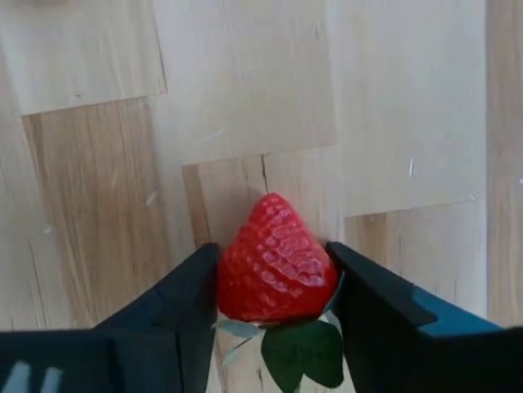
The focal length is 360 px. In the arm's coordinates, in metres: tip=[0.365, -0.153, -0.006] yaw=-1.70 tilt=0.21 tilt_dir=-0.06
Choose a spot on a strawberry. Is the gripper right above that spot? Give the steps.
Strawberry: pixel (277, 268)
Where the gripper would land: (275, 258)
Error right in the picture ≈ -0.002 m
Error up in the picture ≈ 0.004 m
Picture right, in the arm's axes = (cos(yaw), sin(yaw)) = (cos(-1.70), sin(-1.70)) = (-0.129, -0.992)
Picture up, in the arm's axes = (-sin(yaw), cos(yaw)) = (0.992, -0.129)
Move = error right × picture right + error up × picture up = -0.002 × (-0.129, -0.992) + 0.004 × (0.992, -0.129) = (0.004, 0.001) m
New position = tip + move = (0.365, -0.153) + (0.004, 0.001) = (0.369, -0.152) m
Length of the move = √(0.004² + 0.001²) = 0.004 m
Lined up (within 0.02 m)? 0.004 < 0.02, so yes
